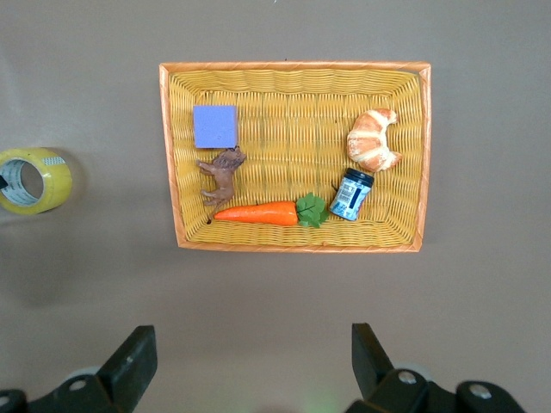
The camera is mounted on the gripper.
[request] If the frame stays fixed, which way must the picture move to put the yellow basket located at 177,155 in the centre, right or left? Format: JSON
[reply] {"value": "right"}
[request] From the camera's view, does putting your hand on the left side of the tape and pushing move the tape toward the purple cube located at 215,126? Format: JSON
[reply] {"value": "yes"}
[request] To make space for a caption beside the carrot, away from the tape, should the image be padded on the right or left edge? Format: JSON
[reply] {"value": "right"}
[request] Is the croissant closest to the right or left edge of the photo? Format: JSON
[reply] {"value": "right"}
[request] To tow the croissant toward the nearer side edge of the picture, do you pull it right? Format: JSON
[reply] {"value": "yes"}
[request] To tow the yellow basket located at 177,155 further from the centre of the photo, which side of it should the rope be tied to, right or left? Format: JSON
[reply] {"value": "left"}
